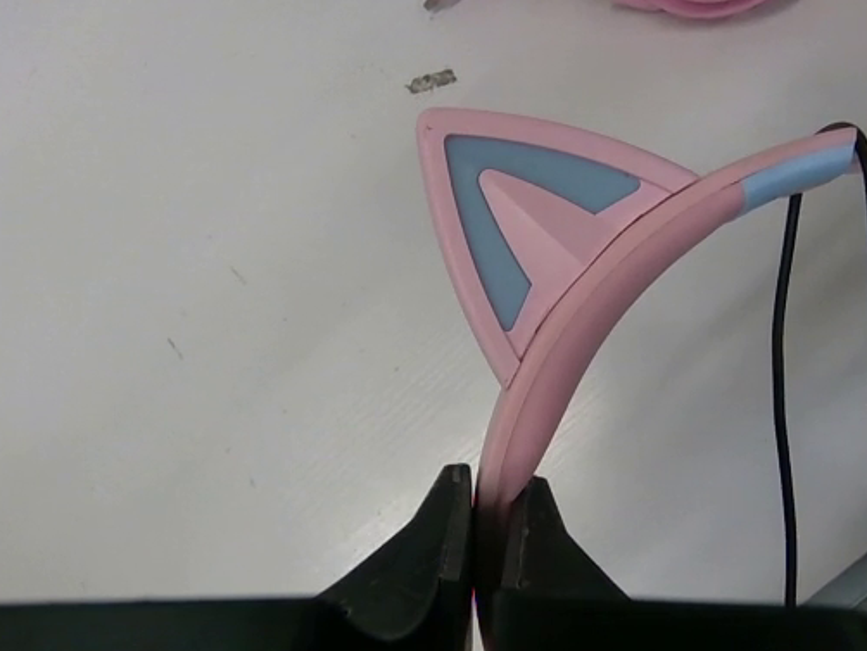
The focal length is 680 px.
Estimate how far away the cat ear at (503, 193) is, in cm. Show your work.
Real size ~ 4.0 cm
Edges: (421, 118), (586, 268)
Size in the image = sqrt((586 - 421)**2 + (268 - 118)**2) = 223 px
Depth = focal length * real size / size in the image = 680 * 4.0 / 223 = 12.2 cm
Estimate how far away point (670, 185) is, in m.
0.122
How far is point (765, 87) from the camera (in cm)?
39.3
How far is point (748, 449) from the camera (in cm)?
39.3
